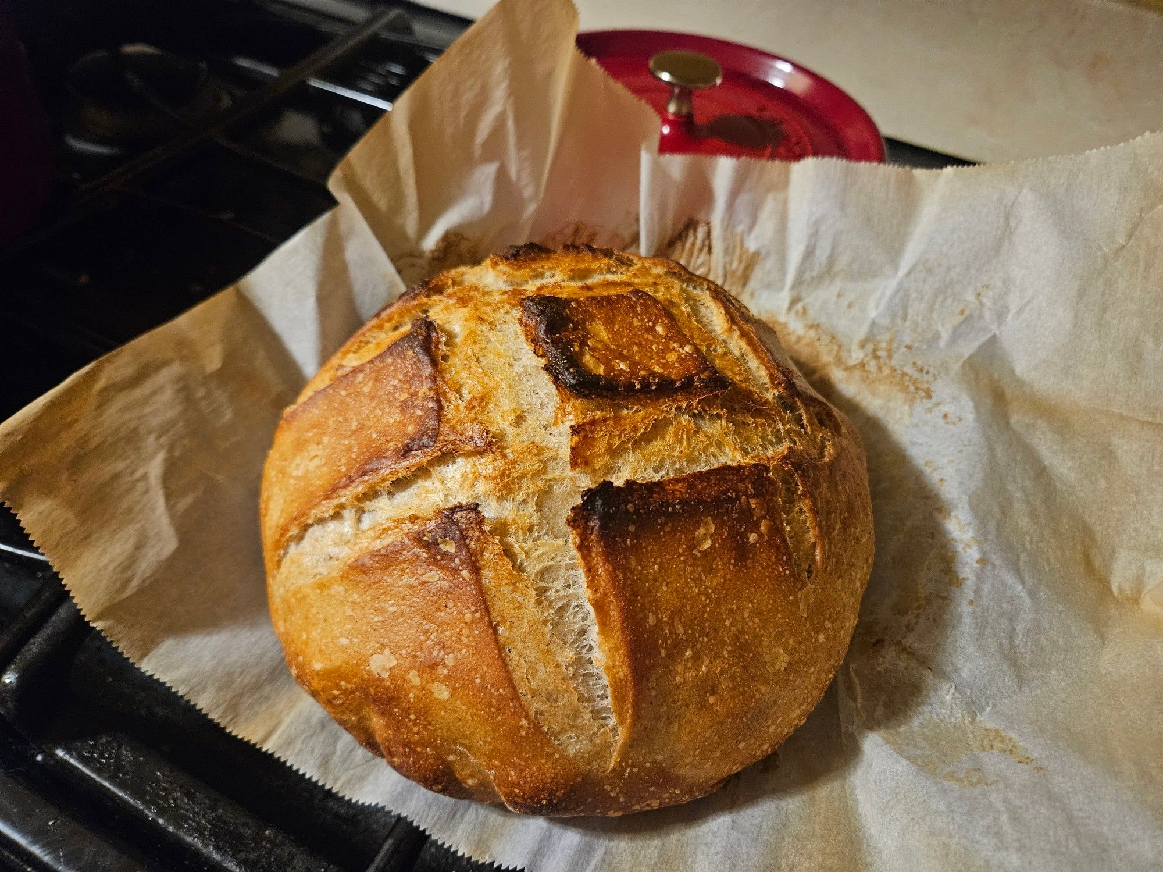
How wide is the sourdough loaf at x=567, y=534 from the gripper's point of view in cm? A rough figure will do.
21 centimeters
